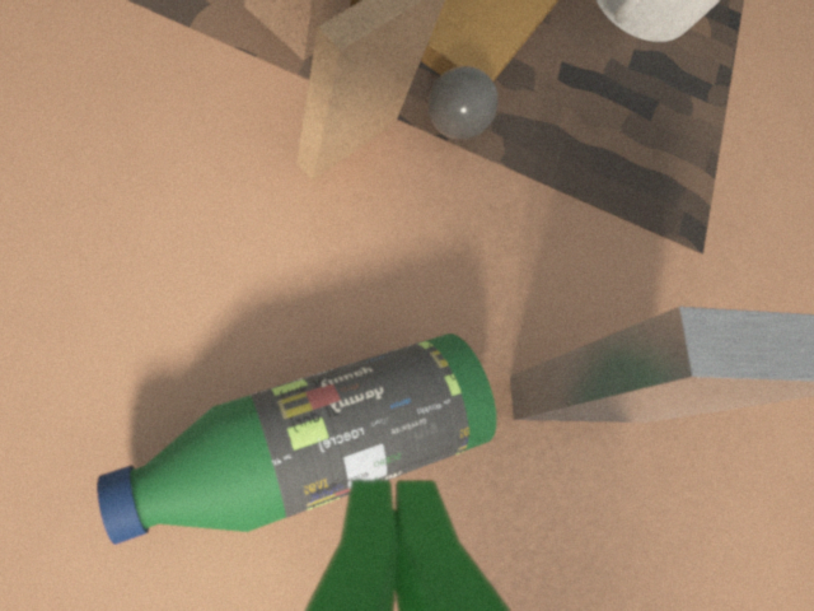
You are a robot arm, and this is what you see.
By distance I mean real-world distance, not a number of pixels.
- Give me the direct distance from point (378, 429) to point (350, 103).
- ~16.3 cm
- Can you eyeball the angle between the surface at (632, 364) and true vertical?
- ~0 deg
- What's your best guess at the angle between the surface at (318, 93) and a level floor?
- ~90 deg
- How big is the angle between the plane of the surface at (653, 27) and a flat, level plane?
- ~85 deg
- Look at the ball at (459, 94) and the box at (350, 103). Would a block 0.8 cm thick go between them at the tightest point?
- yes
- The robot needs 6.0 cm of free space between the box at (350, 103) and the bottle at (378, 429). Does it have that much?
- yes
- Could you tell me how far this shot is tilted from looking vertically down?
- ~23 deg
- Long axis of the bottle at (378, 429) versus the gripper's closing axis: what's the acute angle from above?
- ~20 deg
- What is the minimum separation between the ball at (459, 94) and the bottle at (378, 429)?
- ~13.1 cm
